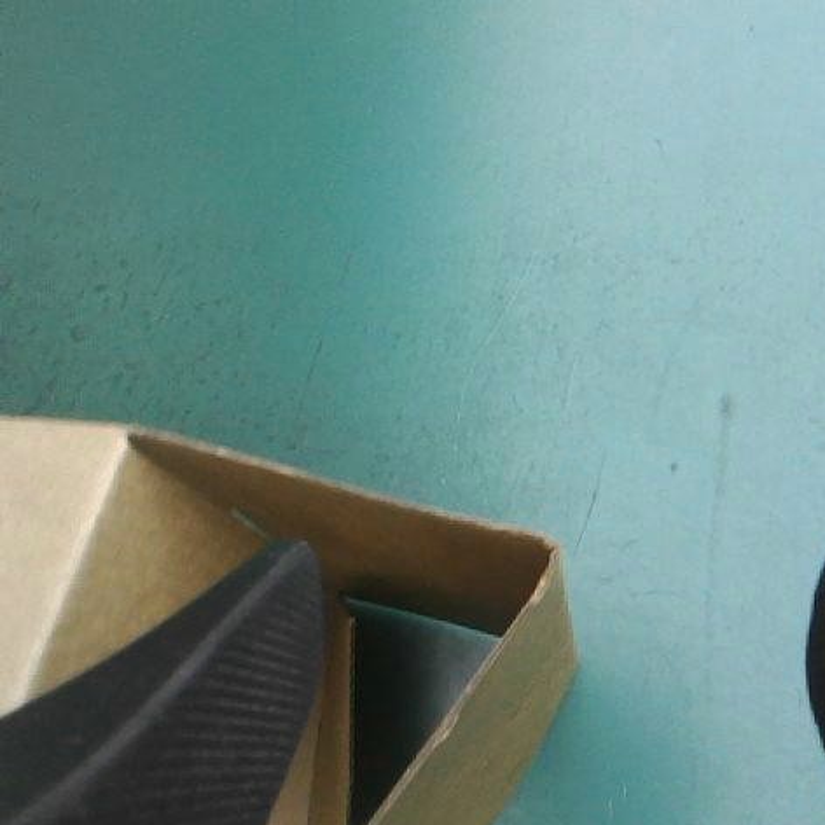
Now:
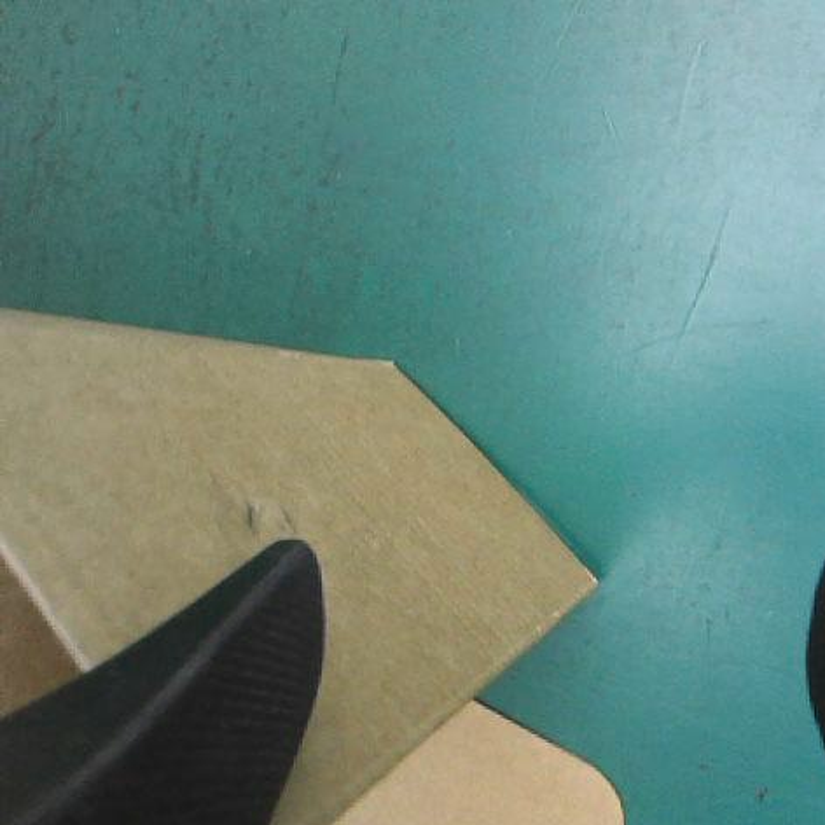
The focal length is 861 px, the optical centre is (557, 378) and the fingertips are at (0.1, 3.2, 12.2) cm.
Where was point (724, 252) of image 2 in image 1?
[602, 491]
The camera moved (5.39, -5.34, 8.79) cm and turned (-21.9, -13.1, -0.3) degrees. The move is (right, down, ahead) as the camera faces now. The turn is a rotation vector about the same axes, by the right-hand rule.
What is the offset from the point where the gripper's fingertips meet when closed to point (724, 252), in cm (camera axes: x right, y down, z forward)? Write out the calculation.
In image 1: (602, 491)
Lens distortion: small
With the camera's turn undone = (602, 491) rotated by (21.9, 13.1, 0.3) degrees = (812, 154)
Shift in y = 154 - 252 = -98 px
Pixels from centre = 154 - 378 = -224 px
Depth = (focal length · move down - pixels from centre · move ahead) / shift = (861 · (-5.34) - (-224) · 8.79) / (-98) = (-4597.74 - (-1968.96)) / (-98) = -2628.78 / (-98) = 26.8 cm
Right of the camera = (x - centre x) · depth / focal length = (724 - 557) · 26.8 / 861 = 5.2 cm
Down from the camera = (y - centre y) · depth / focal length = (252 - 378) · 26.8 / 861 = -3.9 cm
From the fingertips = (right, down, depth) - fingertips = (5.2, -3.9, 26.8) - (0.1, 3.2, 12.2) = (5.1, -7.1, 14.6) cm
Between the fingers? no
